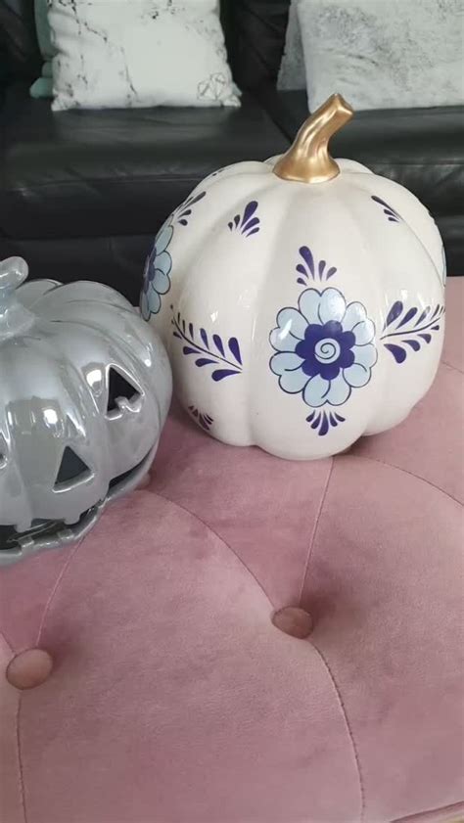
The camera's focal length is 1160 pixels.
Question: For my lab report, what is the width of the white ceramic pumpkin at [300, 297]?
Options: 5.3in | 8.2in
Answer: 8.2in

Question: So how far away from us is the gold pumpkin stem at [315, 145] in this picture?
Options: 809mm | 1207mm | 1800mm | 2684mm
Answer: 809mm

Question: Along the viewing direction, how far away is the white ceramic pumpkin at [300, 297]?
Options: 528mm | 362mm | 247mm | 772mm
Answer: 772mm

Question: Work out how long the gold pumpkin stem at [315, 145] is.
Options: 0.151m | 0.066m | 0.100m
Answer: 0.066m

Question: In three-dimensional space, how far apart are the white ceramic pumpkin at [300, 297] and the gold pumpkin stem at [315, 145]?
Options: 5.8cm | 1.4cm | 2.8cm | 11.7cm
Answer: 11.7cm

